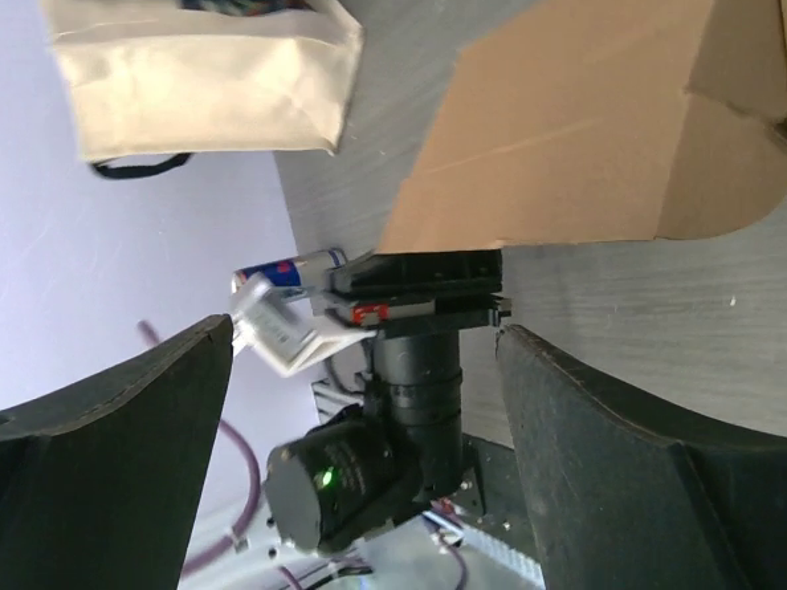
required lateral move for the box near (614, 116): right
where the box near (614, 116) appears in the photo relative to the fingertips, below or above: above
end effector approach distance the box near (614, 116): 76 mm
